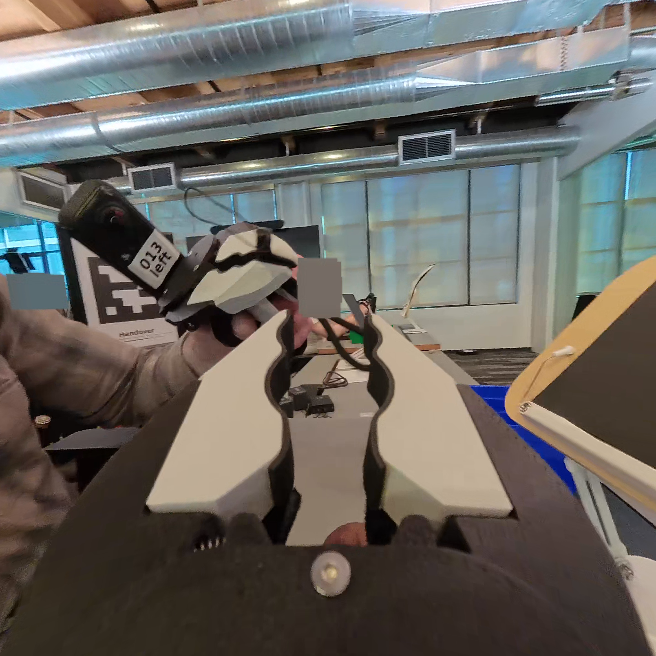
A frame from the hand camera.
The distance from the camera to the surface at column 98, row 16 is 2.93 m.
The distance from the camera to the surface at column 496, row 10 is 2.31 m.
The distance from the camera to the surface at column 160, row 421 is 0.08 m.
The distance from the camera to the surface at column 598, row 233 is 4.75 m.
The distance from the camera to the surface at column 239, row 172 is 4.66 m.
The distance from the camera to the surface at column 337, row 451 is 0.62 m.
